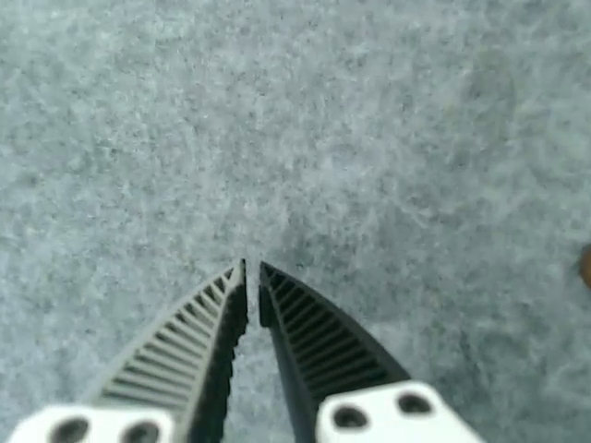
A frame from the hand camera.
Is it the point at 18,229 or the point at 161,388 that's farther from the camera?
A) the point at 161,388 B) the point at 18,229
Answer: B)
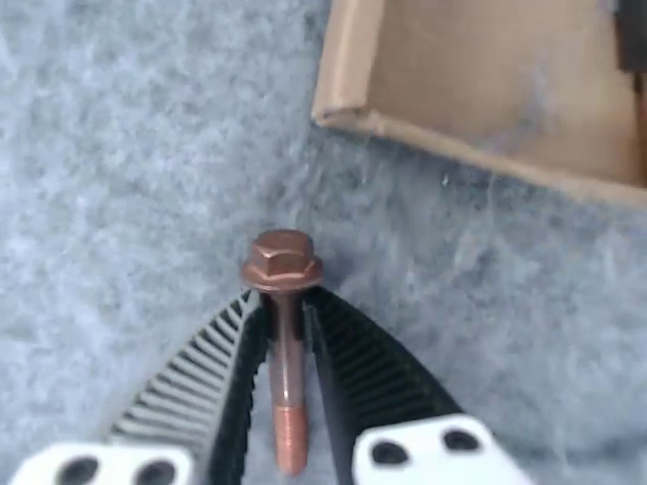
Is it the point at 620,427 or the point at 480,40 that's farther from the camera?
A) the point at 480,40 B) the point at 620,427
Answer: B)
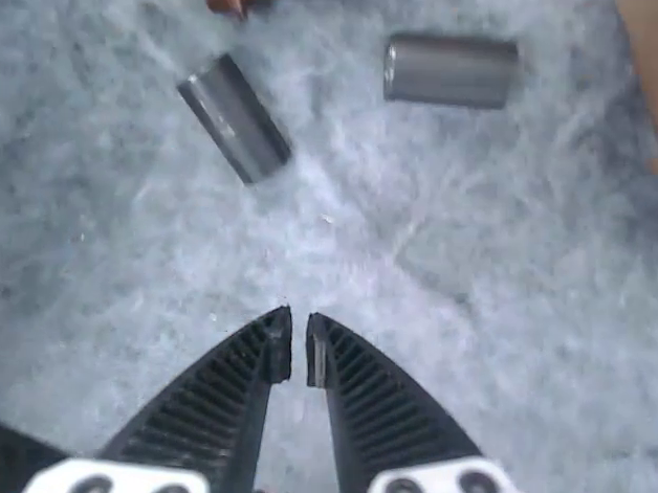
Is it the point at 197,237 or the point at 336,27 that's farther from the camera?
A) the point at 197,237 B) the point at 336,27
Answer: A)
